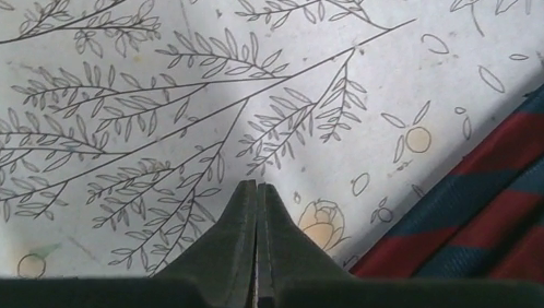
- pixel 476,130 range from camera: 16.7 cm.
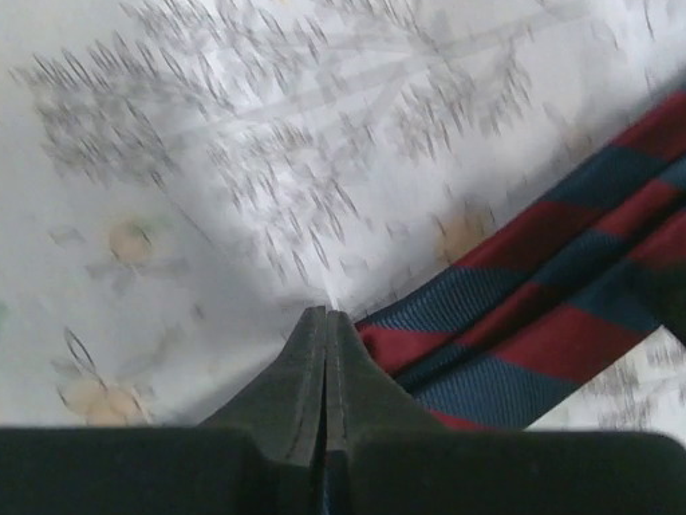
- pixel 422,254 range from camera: 16.2 cm.
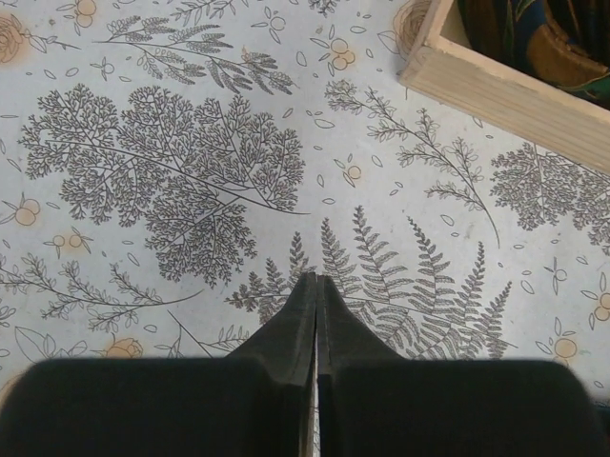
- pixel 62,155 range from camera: 23.0 cm.
